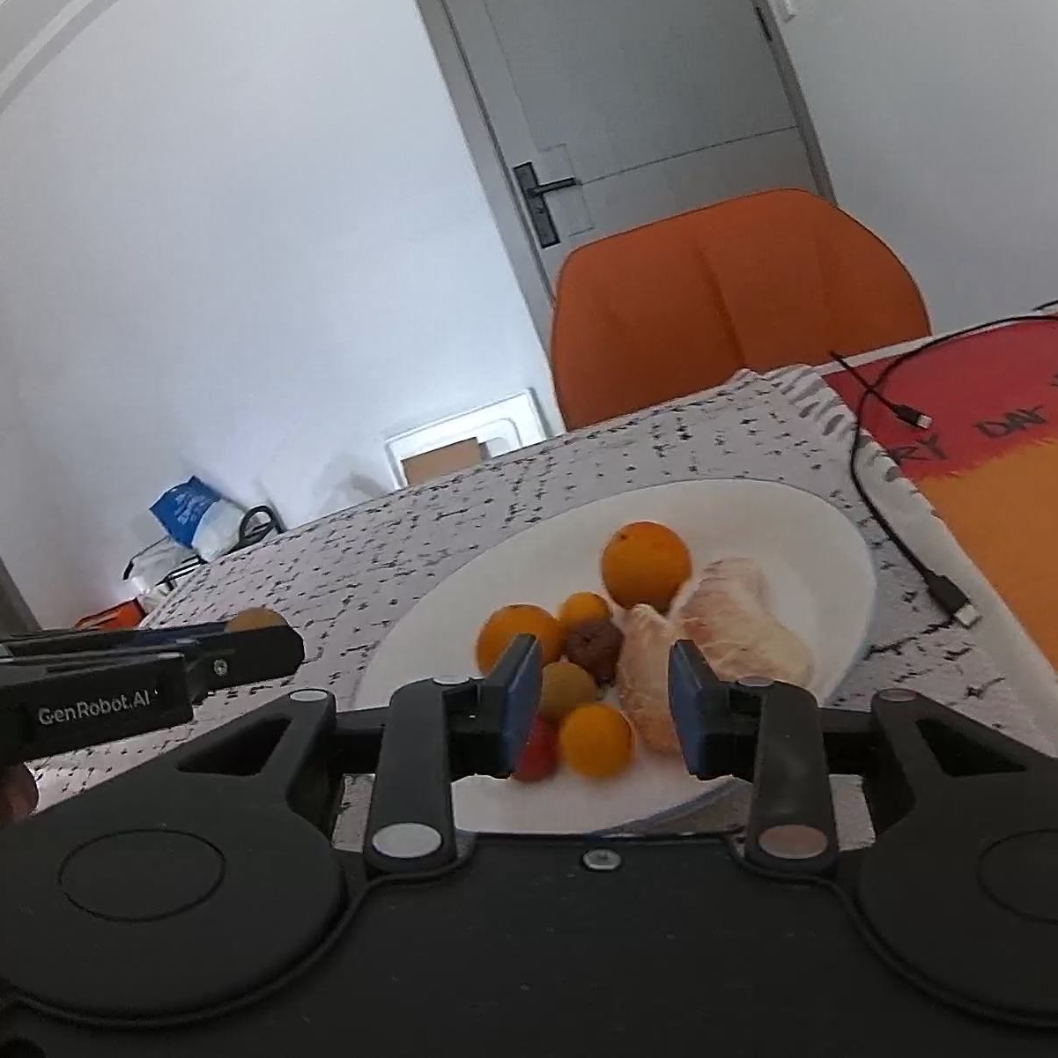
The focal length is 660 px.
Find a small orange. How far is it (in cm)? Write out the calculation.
Pixel: (644, 566)
Opposite edges: (620, 604), (668, 528)
Span in pixels = sqrt((668 - 620)^2 + (604 - 528)^2) = 90 px
Actual span: about 3.9 cm
Distance from the camera = focal length * actual span / span in pixels = 660 * 3.9 / 90 = 28.6 cm
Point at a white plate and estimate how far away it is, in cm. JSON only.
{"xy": [815, 563], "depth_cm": 24.4}
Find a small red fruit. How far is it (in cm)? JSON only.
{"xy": [541, 769], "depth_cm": 20.8}
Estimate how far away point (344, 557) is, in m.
0.49
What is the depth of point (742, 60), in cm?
143.4
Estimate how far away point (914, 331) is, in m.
0.72
